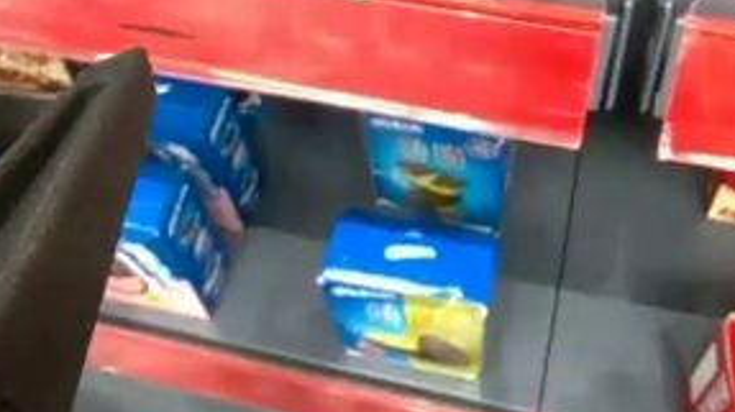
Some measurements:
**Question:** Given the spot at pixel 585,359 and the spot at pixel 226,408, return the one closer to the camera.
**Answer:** spot at pixel 585,359

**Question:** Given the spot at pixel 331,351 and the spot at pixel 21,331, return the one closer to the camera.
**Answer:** spot at pixel 21,331

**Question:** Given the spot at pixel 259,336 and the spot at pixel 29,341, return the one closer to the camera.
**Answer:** spot at pixel 29,341

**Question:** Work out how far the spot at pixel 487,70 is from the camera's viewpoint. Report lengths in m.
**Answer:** 0.230

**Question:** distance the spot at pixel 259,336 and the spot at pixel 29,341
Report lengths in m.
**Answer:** 0.520

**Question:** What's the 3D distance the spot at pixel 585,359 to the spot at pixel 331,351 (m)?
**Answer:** 0.172

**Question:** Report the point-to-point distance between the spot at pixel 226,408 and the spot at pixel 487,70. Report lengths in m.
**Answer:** 0.566

